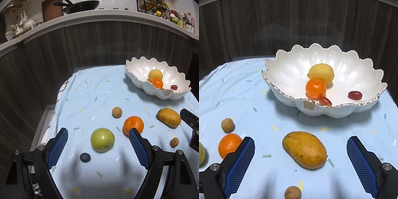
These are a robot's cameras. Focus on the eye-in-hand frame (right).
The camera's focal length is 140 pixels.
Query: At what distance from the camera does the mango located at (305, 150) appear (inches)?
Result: 7.4 inches
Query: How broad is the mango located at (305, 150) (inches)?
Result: 1.9 inches
